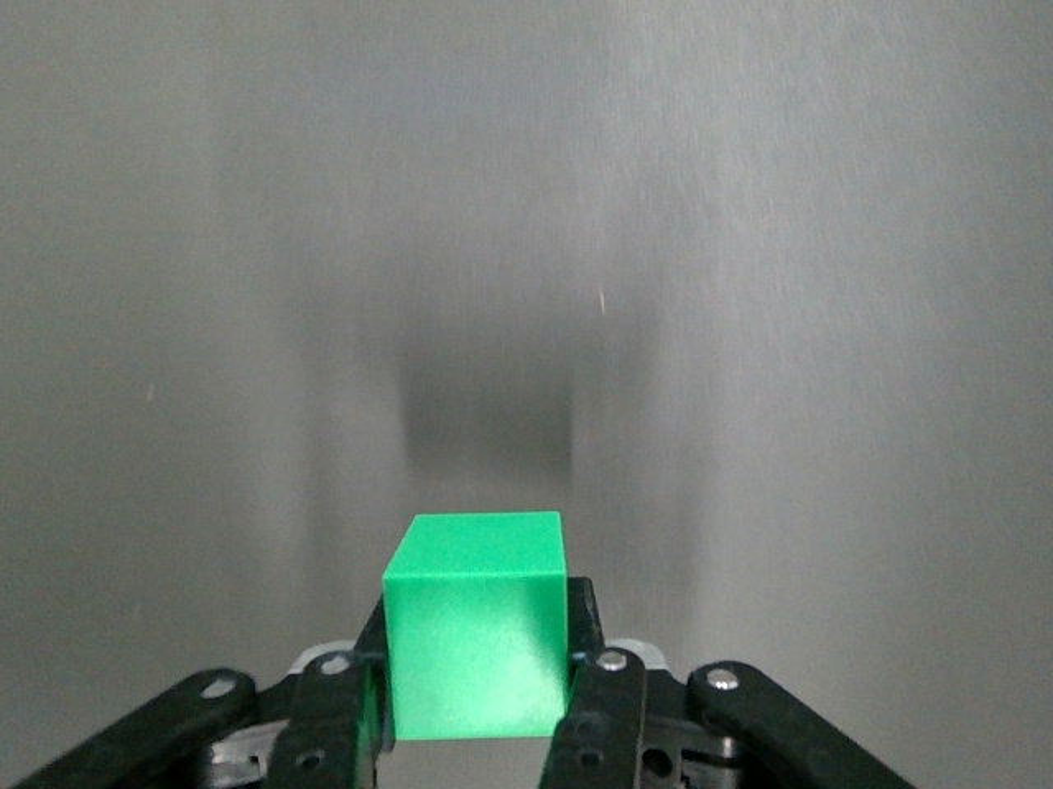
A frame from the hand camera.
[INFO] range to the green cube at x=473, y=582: 13 cm
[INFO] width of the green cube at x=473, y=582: 4 cm
